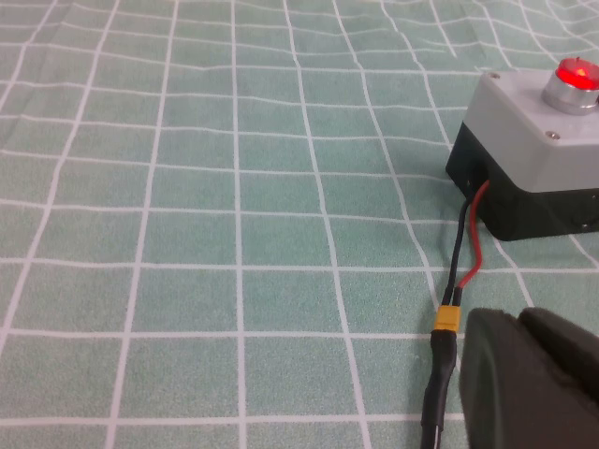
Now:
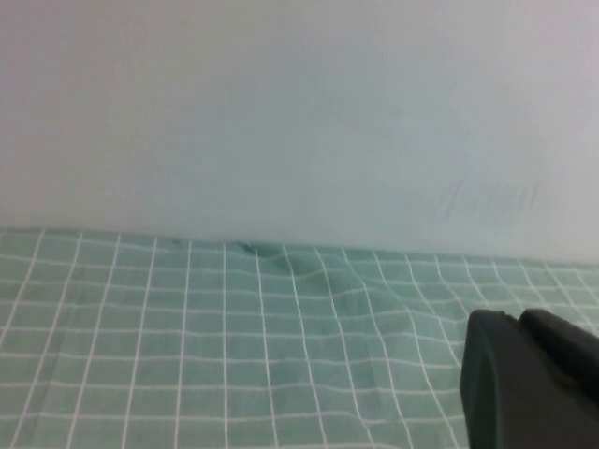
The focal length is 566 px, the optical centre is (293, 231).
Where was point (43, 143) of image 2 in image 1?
out of view
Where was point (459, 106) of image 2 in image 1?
out of view
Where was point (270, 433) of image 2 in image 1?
[347, 53]
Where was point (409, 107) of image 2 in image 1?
out of view
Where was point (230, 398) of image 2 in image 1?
[294, 28]
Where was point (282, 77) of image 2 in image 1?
out of view
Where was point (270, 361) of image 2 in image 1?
[341, 7]
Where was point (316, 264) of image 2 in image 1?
out of view
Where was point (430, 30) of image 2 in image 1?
out of view
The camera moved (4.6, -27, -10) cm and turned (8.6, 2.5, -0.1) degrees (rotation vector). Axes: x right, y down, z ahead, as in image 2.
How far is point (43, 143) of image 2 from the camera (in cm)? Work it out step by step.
Match in image 1: out of view, so can't triangulate
Depth by eye ≈ 70.8 cm
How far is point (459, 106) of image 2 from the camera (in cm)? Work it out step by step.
Match in image 1: out of view, so can't triangulate
Depth by eye ≈ 72.1 cm
